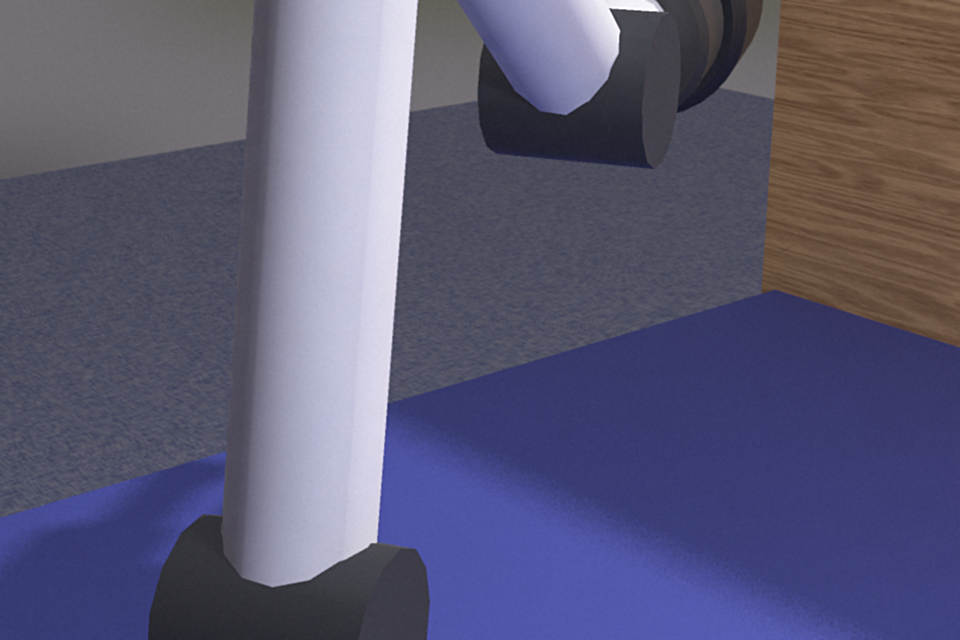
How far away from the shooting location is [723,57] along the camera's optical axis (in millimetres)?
711

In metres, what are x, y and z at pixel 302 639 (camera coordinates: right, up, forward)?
(-0.045, -0.081, 0.443)

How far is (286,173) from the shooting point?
0.437 metres

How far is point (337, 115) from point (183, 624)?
13.8cm

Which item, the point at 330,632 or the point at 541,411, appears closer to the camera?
the point at 330,632

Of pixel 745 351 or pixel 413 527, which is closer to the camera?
pixel 413 527

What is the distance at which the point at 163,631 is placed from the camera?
0.455 meters

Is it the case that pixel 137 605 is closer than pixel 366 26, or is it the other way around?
pixel 366 26

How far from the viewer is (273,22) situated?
1.430 ft

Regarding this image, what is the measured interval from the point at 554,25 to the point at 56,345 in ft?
10.925

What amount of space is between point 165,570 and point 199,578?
1.0cm

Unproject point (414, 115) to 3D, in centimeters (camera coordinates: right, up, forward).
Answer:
(-22.4, 69.9, 595.1)

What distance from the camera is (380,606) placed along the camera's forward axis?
0.451 metres

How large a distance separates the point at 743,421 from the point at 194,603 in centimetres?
54.3

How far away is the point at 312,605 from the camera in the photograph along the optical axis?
44.5cm

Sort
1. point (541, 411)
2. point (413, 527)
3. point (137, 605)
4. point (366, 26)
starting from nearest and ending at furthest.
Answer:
point (366, 26) < point (137, 605) < point (413, 527) < point (541, 411)

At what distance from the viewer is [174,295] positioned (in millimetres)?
4073

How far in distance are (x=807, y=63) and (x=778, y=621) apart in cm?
48.1

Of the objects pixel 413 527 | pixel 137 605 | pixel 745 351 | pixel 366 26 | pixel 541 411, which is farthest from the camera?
pixel 745 351

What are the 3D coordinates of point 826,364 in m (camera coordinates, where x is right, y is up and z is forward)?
(0.206, -0.026, 1.036)

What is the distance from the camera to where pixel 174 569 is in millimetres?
459

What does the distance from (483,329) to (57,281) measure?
3.493 ft

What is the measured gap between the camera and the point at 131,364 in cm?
363.7
